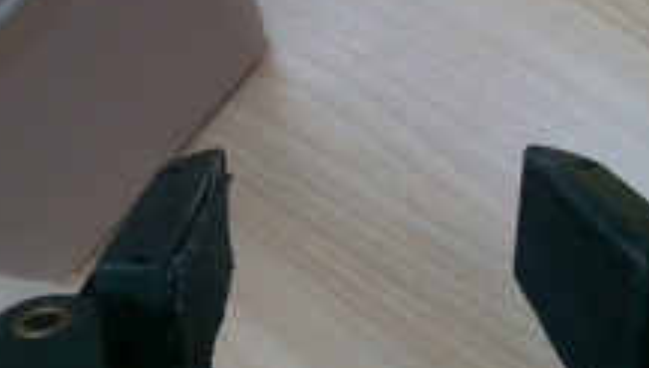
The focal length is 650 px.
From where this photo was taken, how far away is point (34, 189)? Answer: 21.1 cm
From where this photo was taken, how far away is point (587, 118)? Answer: 26.3 cm
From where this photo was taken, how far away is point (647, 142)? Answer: 25.7 cm
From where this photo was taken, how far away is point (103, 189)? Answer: 24.5 cm
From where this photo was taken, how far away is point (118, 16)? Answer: 19.1 cm
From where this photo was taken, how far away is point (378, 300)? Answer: 25.5 cm
